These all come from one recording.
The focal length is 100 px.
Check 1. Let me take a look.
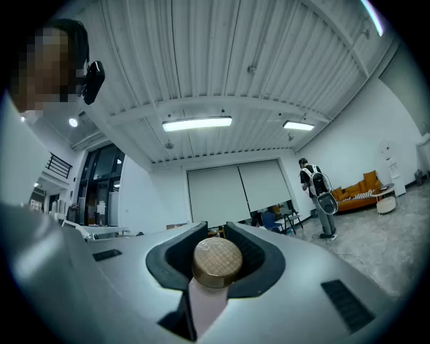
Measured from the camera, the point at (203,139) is 8.2 ft away.
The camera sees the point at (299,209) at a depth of 9.4 ft.
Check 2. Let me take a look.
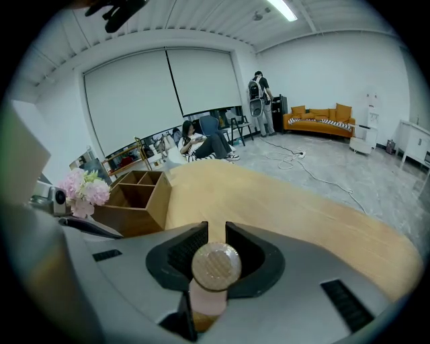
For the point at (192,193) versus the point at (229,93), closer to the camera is the point at (192,193).
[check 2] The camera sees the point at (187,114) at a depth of 6.5 ft.
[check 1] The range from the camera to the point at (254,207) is 9.9 ft.
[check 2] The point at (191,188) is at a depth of 1.1 ft.
